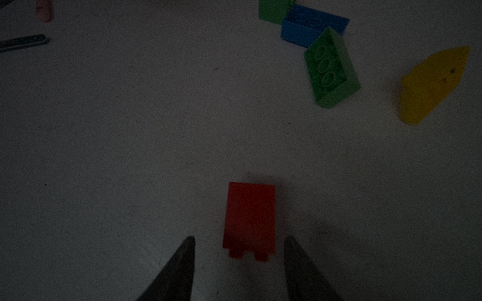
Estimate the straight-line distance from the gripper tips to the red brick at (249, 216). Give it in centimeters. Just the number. 1.7
